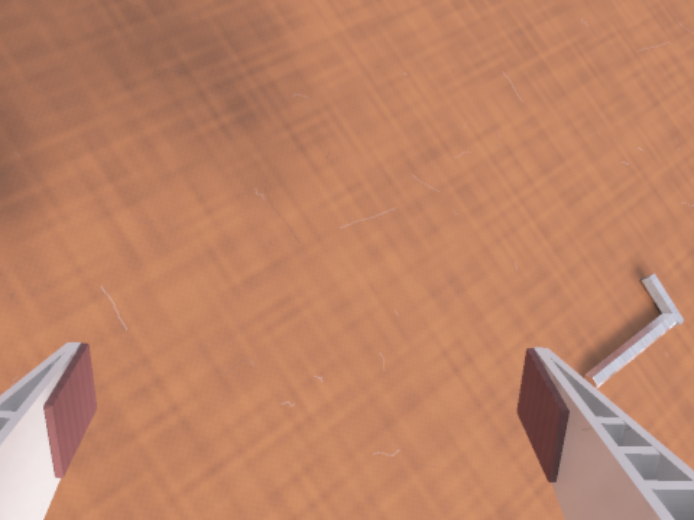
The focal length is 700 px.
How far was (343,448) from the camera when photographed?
177 mm

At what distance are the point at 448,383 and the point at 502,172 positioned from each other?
73 millimetres

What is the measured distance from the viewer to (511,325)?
0.21m

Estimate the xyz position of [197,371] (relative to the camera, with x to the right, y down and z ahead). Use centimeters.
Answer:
(-3.7, 2.7, 16.9)

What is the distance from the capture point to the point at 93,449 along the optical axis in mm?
155

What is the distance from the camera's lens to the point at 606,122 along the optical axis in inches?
9.90

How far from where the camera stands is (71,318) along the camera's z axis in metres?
0.16

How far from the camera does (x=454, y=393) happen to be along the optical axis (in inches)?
7.66

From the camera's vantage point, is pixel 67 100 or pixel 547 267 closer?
pixel 67 100

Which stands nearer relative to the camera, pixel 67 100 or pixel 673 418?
pixel 67 100

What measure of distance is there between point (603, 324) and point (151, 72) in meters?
0.16

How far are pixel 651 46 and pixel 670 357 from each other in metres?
0.12

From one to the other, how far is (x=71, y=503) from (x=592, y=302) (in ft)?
0.53

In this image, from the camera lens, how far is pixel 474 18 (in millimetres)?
242

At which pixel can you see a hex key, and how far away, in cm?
(642,337), 22.1 cm

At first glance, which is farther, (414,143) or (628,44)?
(628,44)

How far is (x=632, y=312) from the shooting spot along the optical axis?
22.9 cm

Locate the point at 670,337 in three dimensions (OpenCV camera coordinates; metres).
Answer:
(0.106, 0.025, 0.232)
